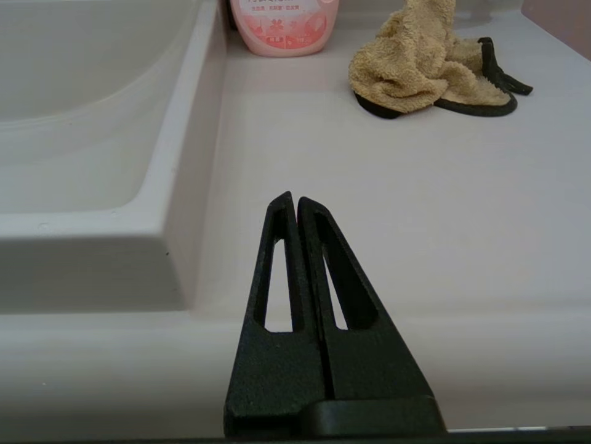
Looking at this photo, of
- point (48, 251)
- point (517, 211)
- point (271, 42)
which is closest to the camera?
point (48, 251)

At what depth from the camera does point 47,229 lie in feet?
0.602

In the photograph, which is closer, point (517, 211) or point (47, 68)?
point (517, 211)

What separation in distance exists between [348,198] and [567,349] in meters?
0.144

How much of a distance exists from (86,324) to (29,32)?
14.61 inches

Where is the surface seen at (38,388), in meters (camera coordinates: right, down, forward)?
(-0.139, 0.090, 0.203)

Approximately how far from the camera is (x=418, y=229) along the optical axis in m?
0.252

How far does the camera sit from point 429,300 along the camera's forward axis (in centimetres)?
21.9

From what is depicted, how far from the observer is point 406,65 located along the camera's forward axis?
1.007 feet

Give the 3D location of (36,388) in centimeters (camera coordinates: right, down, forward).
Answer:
(-14.0, 9.0, 20.3)

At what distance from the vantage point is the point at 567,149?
31.0cm

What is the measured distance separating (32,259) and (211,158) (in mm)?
137

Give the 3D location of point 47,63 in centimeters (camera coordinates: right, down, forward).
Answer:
(-27.9, -17.8, 42.4)

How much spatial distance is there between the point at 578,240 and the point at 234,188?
0.715 feet

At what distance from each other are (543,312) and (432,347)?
6.4 cm

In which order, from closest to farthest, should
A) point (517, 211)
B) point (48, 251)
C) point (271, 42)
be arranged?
1. point (48, 251)
2. point (517, 211)
3. point (271, 42)

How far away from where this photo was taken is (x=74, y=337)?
212 mm

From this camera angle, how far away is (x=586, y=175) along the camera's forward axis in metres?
0.290

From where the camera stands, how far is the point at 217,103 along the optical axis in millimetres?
326

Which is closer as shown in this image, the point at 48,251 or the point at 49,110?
the point at 48,251

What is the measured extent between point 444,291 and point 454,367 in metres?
0.040

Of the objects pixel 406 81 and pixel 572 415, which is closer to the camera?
pixel 572 415

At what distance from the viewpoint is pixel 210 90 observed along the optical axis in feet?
0.969
